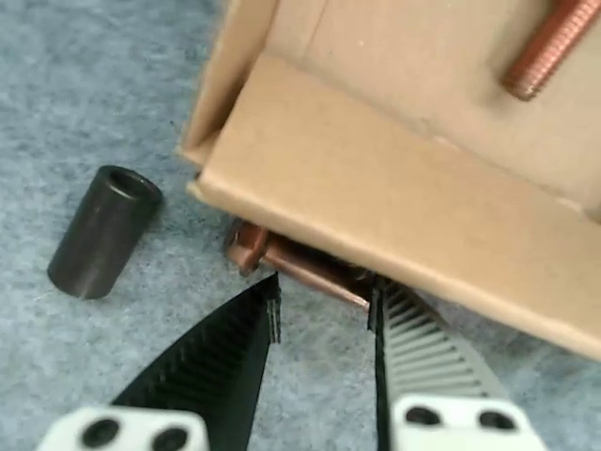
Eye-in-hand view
the bench seen at x=85, y=85 depth (from camera) (inches) ... 4.4
distance from camera to the copper bolt seen at x=286, y=262 (inches) ... 4.8
the spot at x=90, y=120 distance from lens (inches) ... 4.5
depth to the spot at x=333, y=294 (inches) ... 5.0
larger camera distance the cardboard box seen at x=394, y=197 or the loose sleeve seen at x=101, y=233 ... loose sleeve
camera-to-spot at x=277, y=355 distance (inches) ... 5.5
